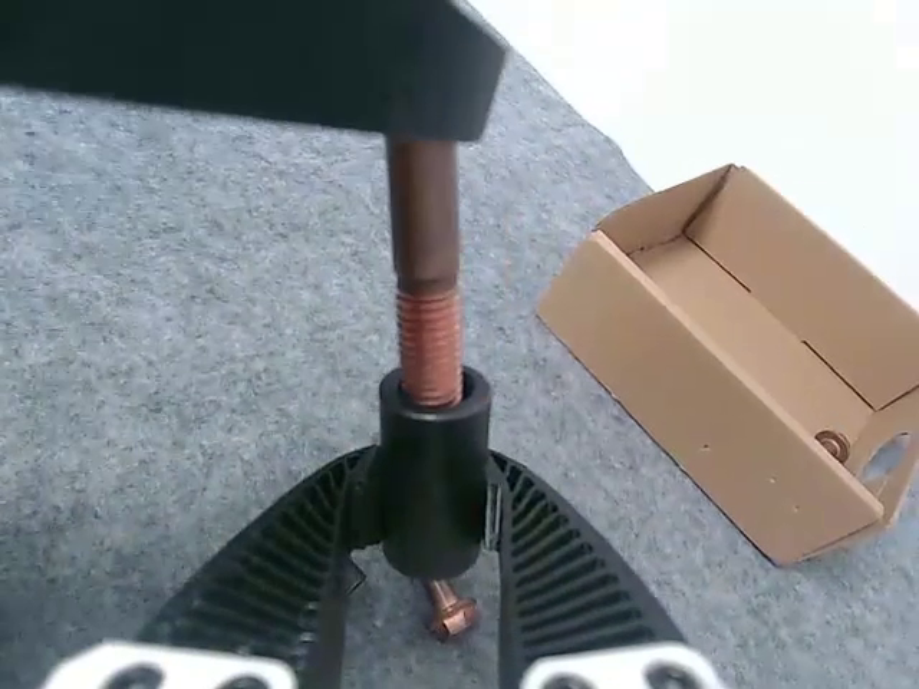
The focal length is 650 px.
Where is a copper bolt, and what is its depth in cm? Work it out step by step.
Location: (454, 616)
Endpoints: (434, 611), (475, 607)
Span in pixels = sqrt((475 - 434)**2 + (611 - 607)**2) = 41 px
Physical span ~ 1.6 cm
Distance from the camera = focal length * physical span / span in pixels = 650 * 1.6 / 41 = 25.4 cm
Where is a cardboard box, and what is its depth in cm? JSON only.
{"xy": [761, 355], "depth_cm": 43.9}
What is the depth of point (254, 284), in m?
0.316
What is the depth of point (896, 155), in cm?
41.0
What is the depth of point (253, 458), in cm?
26.5
